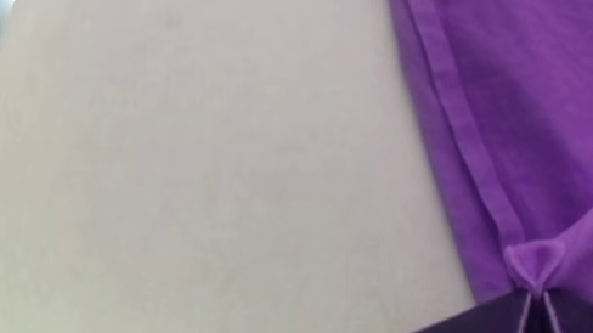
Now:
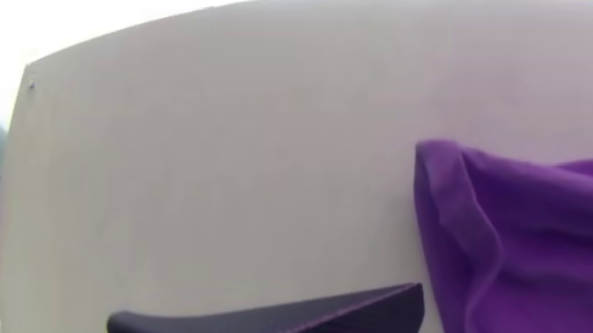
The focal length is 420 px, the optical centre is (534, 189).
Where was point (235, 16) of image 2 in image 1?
out of view
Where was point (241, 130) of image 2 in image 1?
out of view
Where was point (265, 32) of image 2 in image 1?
out of view
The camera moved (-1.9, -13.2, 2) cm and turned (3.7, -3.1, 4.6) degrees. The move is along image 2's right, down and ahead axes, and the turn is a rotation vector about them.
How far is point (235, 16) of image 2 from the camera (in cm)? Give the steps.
Same point in image 1: out of view, so can't triangulate
Estimated depth ≈ 19.5 cm
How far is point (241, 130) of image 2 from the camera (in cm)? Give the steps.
Same point in image 1: out of view, so can't triangulate
Estimated depth ≈ 18.4 cm
